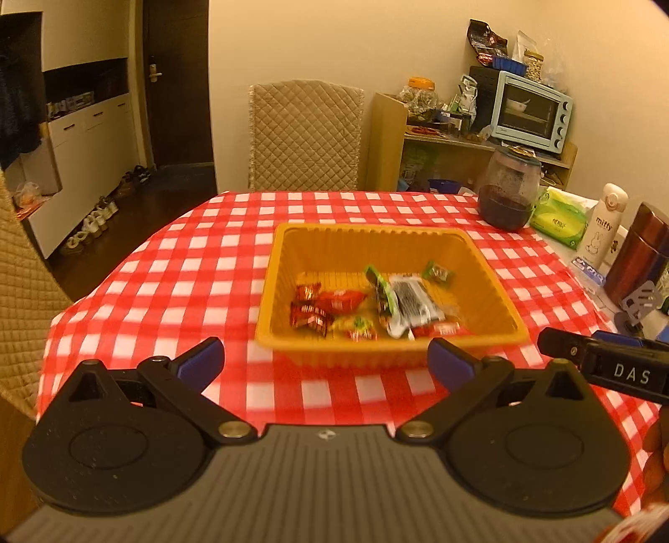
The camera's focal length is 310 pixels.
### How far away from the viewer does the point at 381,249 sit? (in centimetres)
The camera is 43.2 cm from the point at 381,249.

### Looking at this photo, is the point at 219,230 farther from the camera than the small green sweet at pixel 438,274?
yes

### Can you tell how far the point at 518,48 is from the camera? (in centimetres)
Somewhere near 98.1 cm.

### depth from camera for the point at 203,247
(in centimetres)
The depth is 47.7 cm.

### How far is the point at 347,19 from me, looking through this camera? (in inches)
40.6 in, roughly.

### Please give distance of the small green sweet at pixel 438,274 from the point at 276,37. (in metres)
About 1.223 m.

